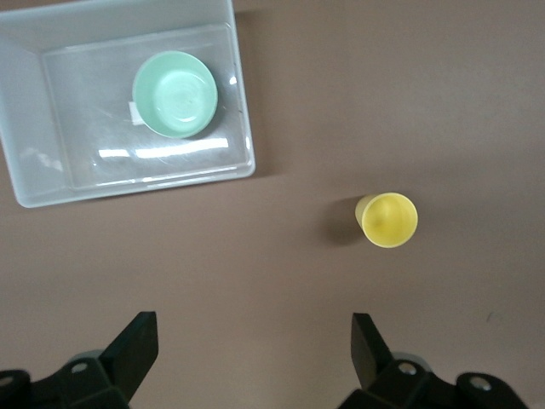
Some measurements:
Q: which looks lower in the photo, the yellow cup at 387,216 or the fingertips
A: The fingertips.
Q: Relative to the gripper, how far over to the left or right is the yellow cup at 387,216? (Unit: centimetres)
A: Right 18.9 cm.
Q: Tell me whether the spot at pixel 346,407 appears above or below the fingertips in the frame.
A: Below.
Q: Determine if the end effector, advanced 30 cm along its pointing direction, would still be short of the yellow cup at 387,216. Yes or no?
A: Yes.
